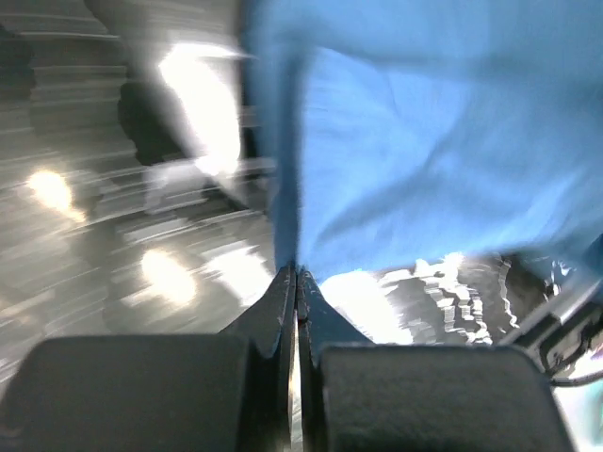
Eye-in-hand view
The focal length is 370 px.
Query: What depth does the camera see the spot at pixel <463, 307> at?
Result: I'd say 0.270 m.
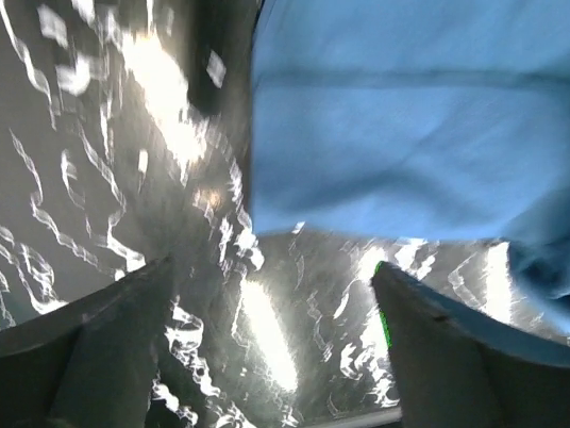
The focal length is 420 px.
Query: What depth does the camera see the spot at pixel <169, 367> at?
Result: I'd say 0.295 m.
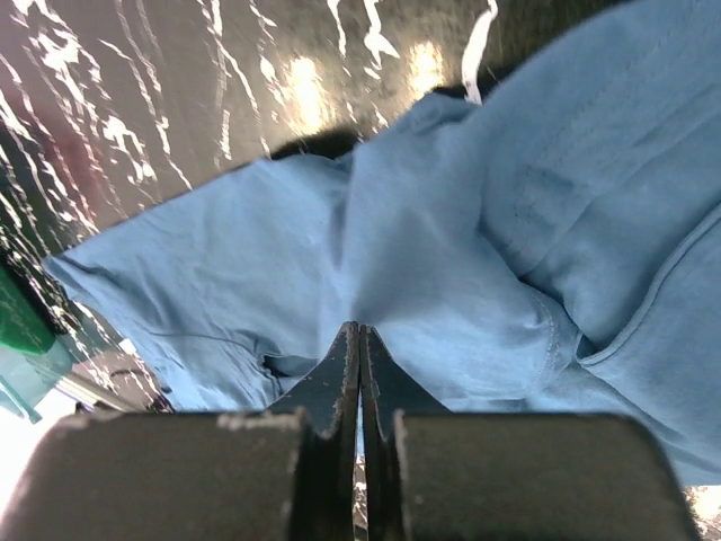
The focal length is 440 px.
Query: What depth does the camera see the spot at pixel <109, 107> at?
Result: I'd say 0.263 m.
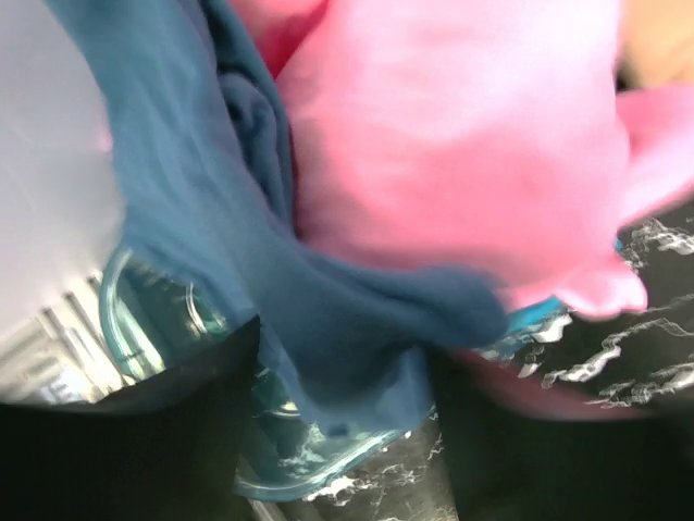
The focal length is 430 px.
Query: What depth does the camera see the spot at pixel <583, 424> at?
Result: I'd say 0.055 m.
